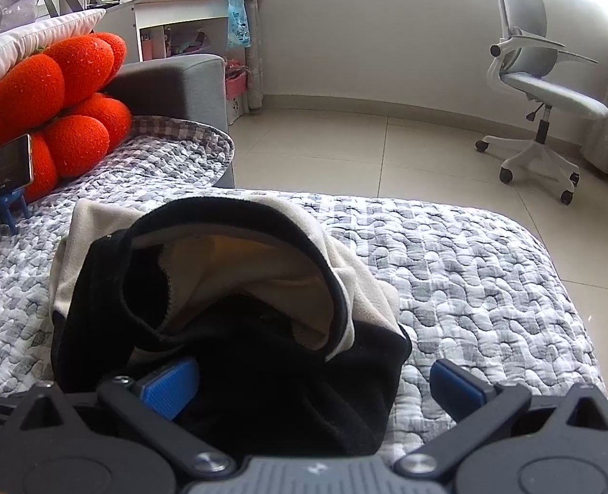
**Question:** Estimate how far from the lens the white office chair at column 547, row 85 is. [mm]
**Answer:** Roughly 1142 mm.

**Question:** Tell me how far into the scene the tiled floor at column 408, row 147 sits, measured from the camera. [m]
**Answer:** Maybe 1.612 m.

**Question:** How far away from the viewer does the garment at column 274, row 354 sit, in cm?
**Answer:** 13.8 cm from the camera.

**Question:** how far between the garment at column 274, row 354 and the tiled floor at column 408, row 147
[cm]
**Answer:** Close to 164.4 cm.

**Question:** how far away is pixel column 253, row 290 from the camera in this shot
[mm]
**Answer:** Roughly 162 mm from the viewpoint.

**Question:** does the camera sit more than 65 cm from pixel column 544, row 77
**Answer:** yes

